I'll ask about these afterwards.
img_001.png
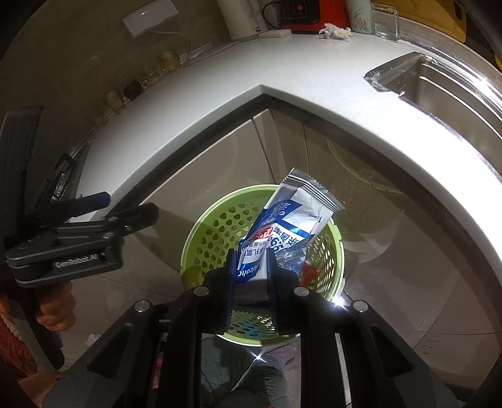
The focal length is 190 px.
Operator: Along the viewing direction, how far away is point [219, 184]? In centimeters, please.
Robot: The camera's distance to point [219, 184] comes out to 35.6 centimeters.
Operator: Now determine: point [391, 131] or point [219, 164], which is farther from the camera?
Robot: Ranking point [391, 131] and point [219, 164] by depth, the farther comes out as point [219, 164].
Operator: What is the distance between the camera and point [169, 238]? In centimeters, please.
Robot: The distance between the lens and point [169, 238] is 36.6 centimeters.
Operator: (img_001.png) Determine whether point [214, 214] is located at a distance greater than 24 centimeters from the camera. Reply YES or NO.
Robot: YES
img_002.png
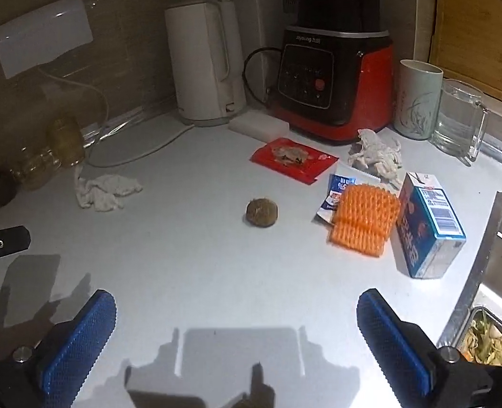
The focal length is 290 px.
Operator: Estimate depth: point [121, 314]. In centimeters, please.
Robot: The range from the camera to point [121, 314] is 26.6 centimeters.
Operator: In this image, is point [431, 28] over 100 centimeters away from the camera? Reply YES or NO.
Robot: NO
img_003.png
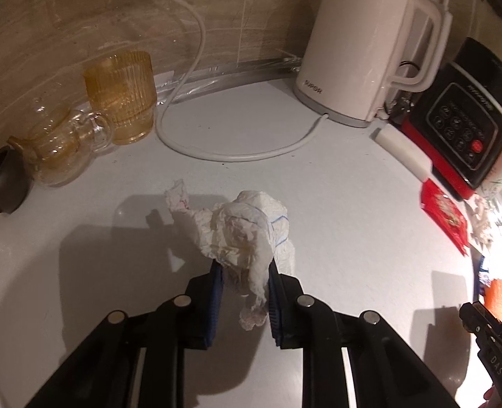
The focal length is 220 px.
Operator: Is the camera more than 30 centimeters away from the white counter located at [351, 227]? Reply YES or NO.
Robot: NO
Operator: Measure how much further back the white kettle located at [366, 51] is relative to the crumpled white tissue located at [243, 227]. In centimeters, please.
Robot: From the viewpoint, the white kettle located at [366, 51] is farther than the crumpled white tissue located at [243, 227] by approximately 10.1 centimeters.
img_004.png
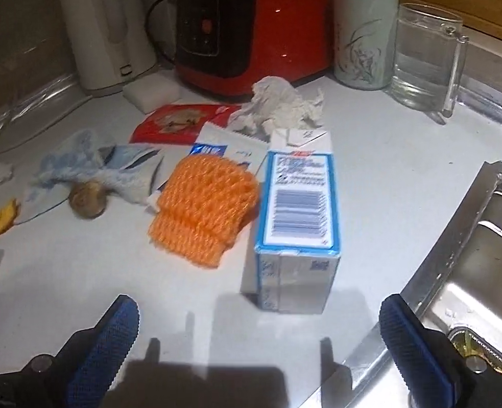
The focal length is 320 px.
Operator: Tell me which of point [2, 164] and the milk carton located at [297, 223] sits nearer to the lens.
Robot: When point [2, 164] and the milk carton located at [297, 223] are compared by distance to the camera, the closer is the milk carton located at [297, 223].
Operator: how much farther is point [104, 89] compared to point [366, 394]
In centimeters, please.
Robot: The additional distance from the camera to point [104, 89], beyond point [366, 394], is 32.2 centimeters.
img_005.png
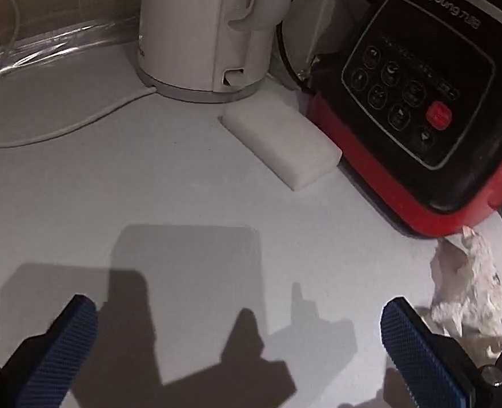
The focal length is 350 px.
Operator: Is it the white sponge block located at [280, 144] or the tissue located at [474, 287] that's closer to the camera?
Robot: When the white sponge block located at [280, 144] and the tissue located at [474, 287] are compared by distance to the camera, the closer is the tissue.
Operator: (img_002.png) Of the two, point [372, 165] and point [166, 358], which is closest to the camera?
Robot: Of point [372, 165] and point [166, 358], the lower depth value goes to point [166, 358].
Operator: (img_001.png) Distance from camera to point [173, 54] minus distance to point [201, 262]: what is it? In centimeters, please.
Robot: The additional distance from the camera to point [173, 54], beyond point [201, 262], is 14.2 centimeters.
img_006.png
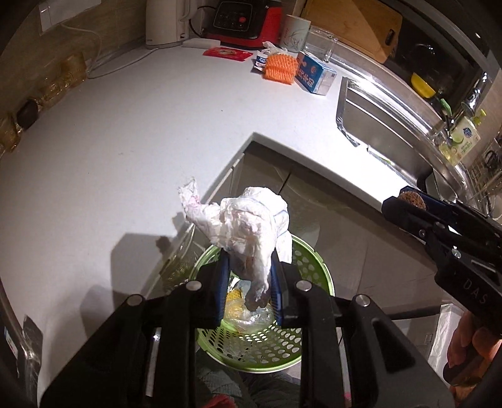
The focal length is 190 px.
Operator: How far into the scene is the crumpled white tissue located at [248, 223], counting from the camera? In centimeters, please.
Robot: The depth at the crumpled white tissue located at [248, 223] is 9.5 centimeters.
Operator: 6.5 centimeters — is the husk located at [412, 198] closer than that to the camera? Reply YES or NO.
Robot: NO
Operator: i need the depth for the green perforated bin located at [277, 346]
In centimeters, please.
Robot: The picture puts the green perforated bin located at [277, 346] at a depth of 32.3 centimeters.
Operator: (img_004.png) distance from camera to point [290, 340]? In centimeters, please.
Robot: The picture puts point [290, 340] at a depth of 17.4 centimeters.
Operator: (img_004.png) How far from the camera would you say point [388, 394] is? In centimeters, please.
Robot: Point [388, 394] lies at roughly 14.3 centimeters from the camera.
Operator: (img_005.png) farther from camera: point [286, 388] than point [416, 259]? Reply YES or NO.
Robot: NO
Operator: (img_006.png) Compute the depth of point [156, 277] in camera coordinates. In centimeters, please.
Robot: The distance from the camera to point [156, 277] is 15.2 centimeters.
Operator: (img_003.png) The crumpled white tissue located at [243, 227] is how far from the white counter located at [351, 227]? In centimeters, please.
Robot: The straight-line distance between the white counter located at [351, 227] and the crumpled white tissue located at [243, 227] is 13.0 centimeters.
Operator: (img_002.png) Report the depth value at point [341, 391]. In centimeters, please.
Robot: Along the camera's viewing axis, point [341, 391] is 19.7 centimeters out.
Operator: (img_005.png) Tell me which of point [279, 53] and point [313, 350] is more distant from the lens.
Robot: As for point [279, 53] and point [313, 350], the farther away is point [279, 53].
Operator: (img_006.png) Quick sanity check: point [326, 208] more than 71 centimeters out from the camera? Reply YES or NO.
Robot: NO
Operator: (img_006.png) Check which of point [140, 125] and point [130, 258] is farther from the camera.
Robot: Between point [140, 125] and point [130, 258], the one lying at greater depth is point [140, 125].
